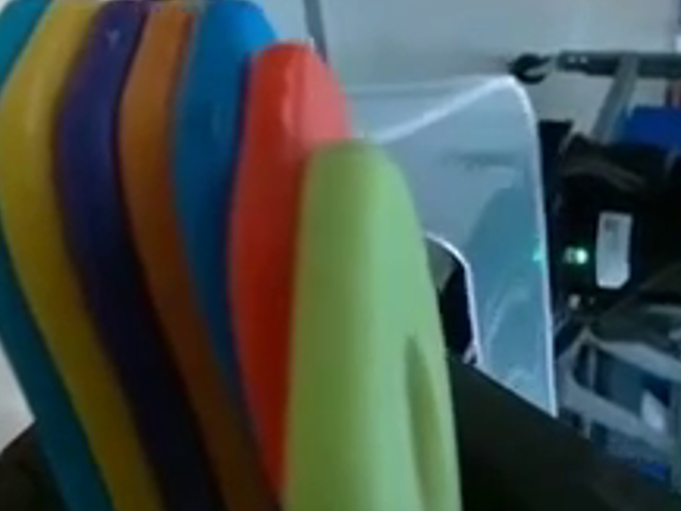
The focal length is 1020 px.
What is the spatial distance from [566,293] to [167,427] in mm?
408

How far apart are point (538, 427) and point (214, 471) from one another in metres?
0.028

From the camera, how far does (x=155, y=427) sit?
0.067 metres

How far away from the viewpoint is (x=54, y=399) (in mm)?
66

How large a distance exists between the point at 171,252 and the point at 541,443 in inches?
1.31

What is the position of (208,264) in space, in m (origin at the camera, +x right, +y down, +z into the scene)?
(-0.008, 0.001, 0.064)

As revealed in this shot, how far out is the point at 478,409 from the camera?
8.7 centimetres

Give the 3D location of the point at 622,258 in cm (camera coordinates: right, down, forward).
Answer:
(11.5, 0.1, 45.1)

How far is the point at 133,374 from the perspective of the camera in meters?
0.066

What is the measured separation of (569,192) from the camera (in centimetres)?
46.1

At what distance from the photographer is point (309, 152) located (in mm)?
66

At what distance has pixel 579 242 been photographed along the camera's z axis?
1.497 feet

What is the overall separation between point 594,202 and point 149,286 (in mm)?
409

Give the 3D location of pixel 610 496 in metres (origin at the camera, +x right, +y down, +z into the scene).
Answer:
(0.018, 0.016, 0.073)

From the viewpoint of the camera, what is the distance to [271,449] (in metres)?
0.061

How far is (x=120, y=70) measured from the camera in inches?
2.65
